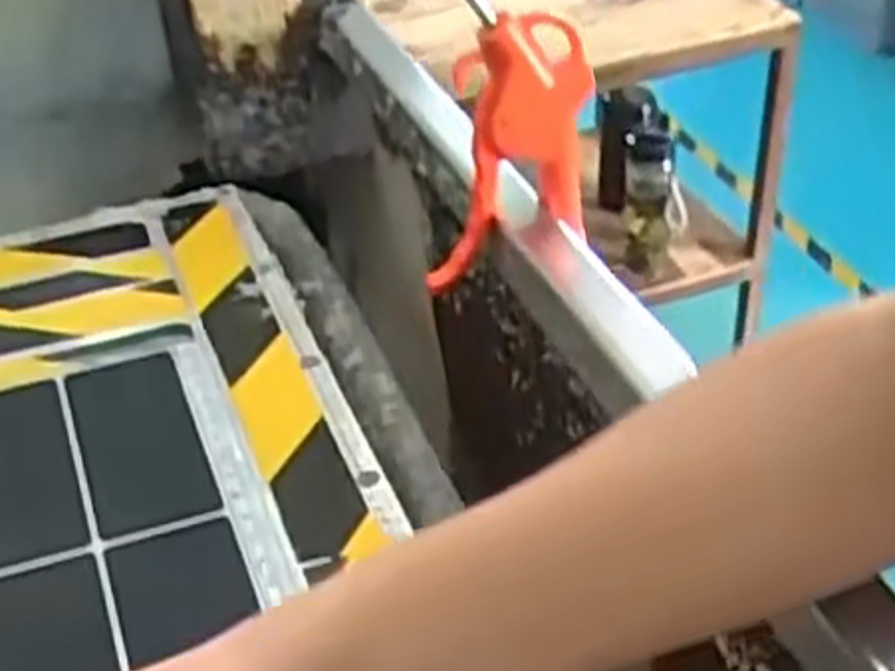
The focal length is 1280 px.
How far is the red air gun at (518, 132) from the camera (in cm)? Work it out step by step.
Edges: (501, 13), (465, 272)
True span ≈ 12.4 cm
Span in the image = √((501 − 465)² + (272 − 13)²) = 261 px
Distance = focal length × true span / span in the image = 1280 × 12.4 / 261 = 60.8 cm
